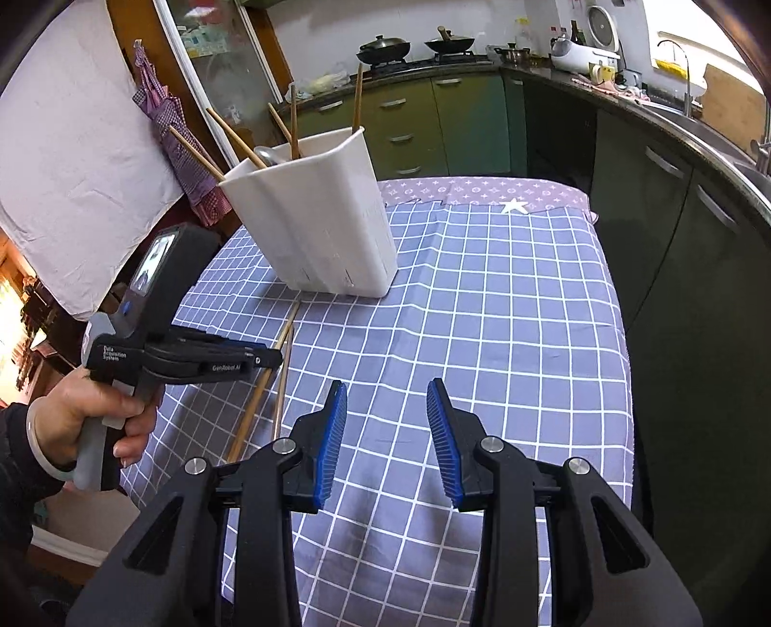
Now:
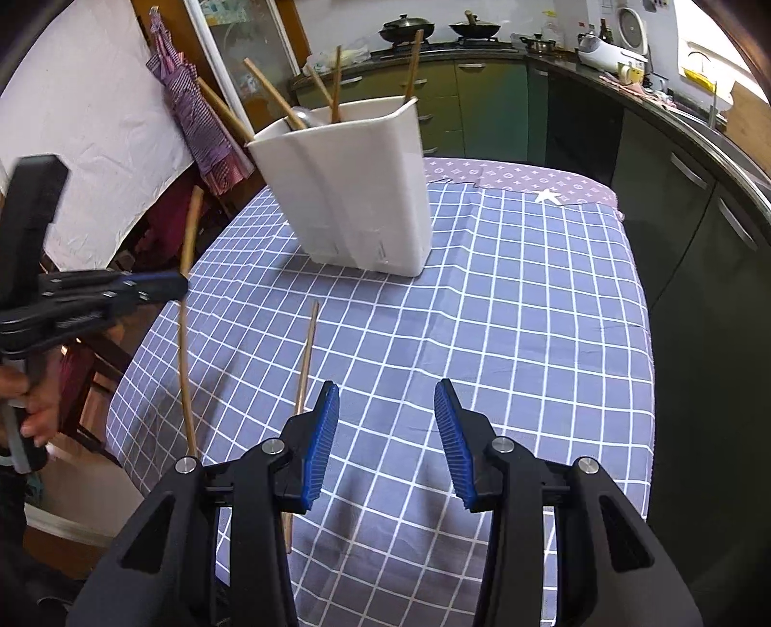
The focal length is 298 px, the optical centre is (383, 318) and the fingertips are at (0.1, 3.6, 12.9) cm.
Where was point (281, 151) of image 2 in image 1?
[247, 189]
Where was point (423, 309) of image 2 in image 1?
[388, 327]
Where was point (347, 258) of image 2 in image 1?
[318, 284]
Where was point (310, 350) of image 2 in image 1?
[286, 372]
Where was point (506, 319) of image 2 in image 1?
[469, 331]
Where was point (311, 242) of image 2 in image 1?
[283, 271]
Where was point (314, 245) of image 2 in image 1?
[287, 273]
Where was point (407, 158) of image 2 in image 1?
[359, 187]
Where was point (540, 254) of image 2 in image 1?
[505, 265]
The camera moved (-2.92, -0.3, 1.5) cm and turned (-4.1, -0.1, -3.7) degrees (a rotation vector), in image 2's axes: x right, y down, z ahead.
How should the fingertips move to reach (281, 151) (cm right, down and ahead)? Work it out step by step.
Same point in image 1: (247, 189)
Lens distortion: too large to triangulate
Depth ~ 20.0 cm
Right of the camera ~ -8.1 cm
Down from the camera ~ -13.3 cm
From the fingertips = (right, down, depth) - fingertips = (-8.1, -13.3, 20.0) - (0.1, 3.6, 12.9) = (-8.2, -16.9, 7.1) cm
Between the fingers? no
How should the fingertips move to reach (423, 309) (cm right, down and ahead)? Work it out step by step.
Same point in image 1: (388, 327)
Lens distortion: small
Without the rotation = (388, 327) rotated by (4.1, 0.1, 3.7) degrees = (389, 306)
Disparity in x = 389 - 423 = -34 px
Pixels from centre = 389 - 383 = 6 px
Depth = (focal length * move right - pixels from centre * move ahead) / disparity = (298 * (-2.92) - 6 * 1.5) / (-34) = (-870.16 - 9) / (-34) = -879.16 / (-34) = 25.9 cm
Right of the camera = (x - centre x) * depth / focal length = (423 - 383) * 25.9 / 298 = 3.5 cm
Down from the camera = (y - centre y) * depth / focal length = (309 - 318) * 25.9 / 298 = -0.8 cm
From the fingertips = (right, down, depth) - fingertips = (3.5, -0.8, 25.9) - (0.1, 3.6, 12.9) = (3.4, -4.4, 13.0) cm
Between the fingers? no
